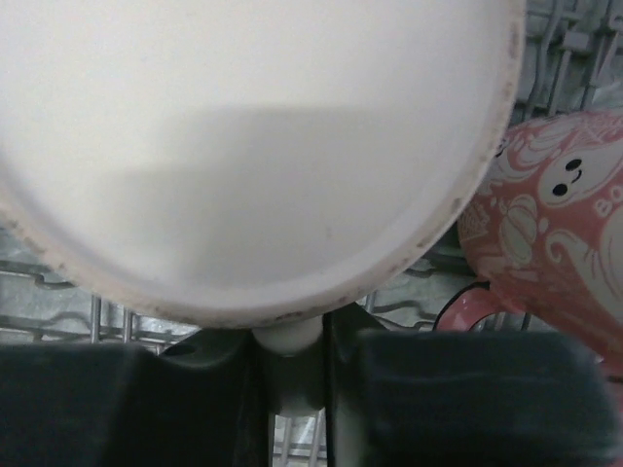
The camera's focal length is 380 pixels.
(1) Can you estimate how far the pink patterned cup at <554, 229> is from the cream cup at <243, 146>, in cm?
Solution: 10.0 cm.
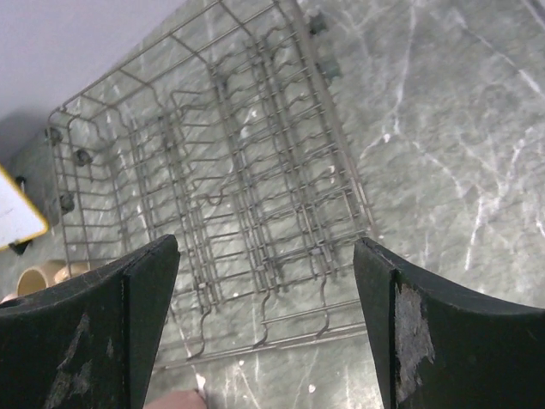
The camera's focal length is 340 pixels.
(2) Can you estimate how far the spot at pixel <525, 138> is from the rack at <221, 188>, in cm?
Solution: 38.8 cm.
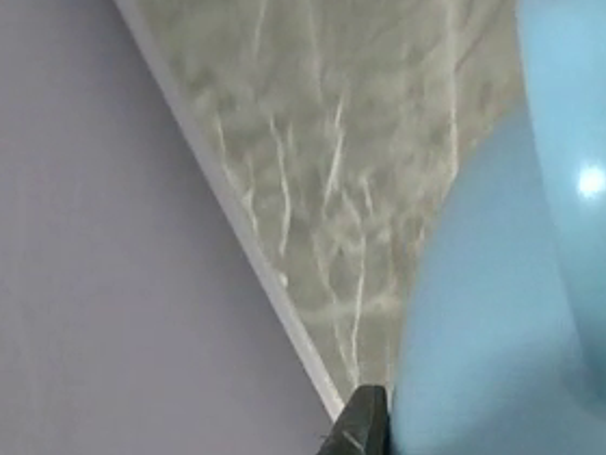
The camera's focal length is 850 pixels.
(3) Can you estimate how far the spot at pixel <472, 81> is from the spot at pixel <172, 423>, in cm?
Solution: 17.4 cm.
